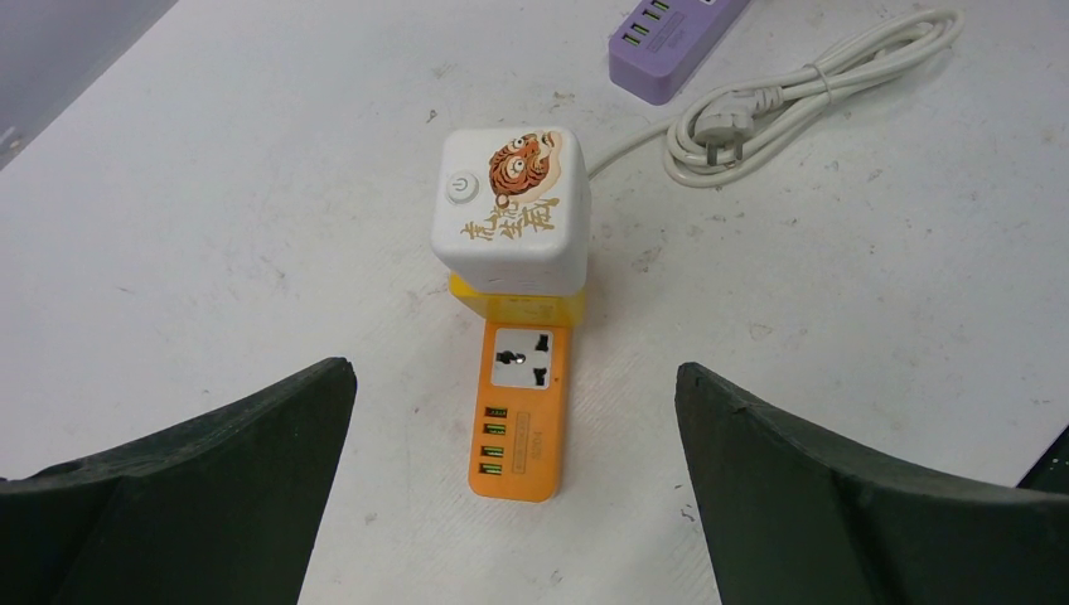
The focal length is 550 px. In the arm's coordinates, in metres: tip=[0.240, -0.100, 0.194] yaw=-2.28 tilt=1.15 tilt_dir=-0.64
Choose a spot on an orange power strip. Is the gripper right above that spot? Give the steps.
Orange power strip: pixel (521, 402)
Going straight down, the gripper lands at: (577, 415)
Offset right in the image ≈ -0.028 m
Offset up in the image ≈ 0.005 m
Image right, in the arm's axes = (cos(yaw), sin(yaw)) = (cos(-2.28), sin(-2.28)) = (-0.651, -0.759)
Image up, in the arm's axes = (-sin(yaw), cos(yaw)) = (0.759, -0.651)
Move = offset right × image right + offset up × image up = -0.028 × (-0.651, -0.759) + 0.005 × (0.759, -0.651) = (0.022, 0.018) m
New position = tip + move = (0.240, -0.100) + (0.022, 0.018) = (0.262, -0.082) m
Length of the move = √(0.022² + 0.018²) = 0.028 m
Lined up (within 0.02 m)? 0.028 ≥ 0.02, so no
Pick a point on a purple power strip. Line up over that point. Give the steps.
Purple power strip: pixel (666, 37)
Going straight down, the gripper lands at: (577, 415)
Offset right in the image ≈ 0.065 m
Offset up in the image ≈ 0.236 m
Image right, in the arm's axes = (cos(yaw), sin(yaw)) = (cos(-2.28), sin(-2.28)) = (-0.651, -0.759)
Image up, in the arm's axes = (-sin(yaw), cos(yaw)) = (0.759, -0.651)
Move = offset right × image right + offset up × image up = 0.065 × (-0.651, -0.759) + 0.236 × (0.759, -0.651) = (0.137, -0.203) m
New position = tip + move = (0.240, -0.100) + (0.137, -0.203) = (0.377, -0.303) m
Length of the move = √(0.137² + (-0.203)²) = 0.245 m
Lined up to begin with (within 0.02 m)? 0.245 ≥ 0.02, so no
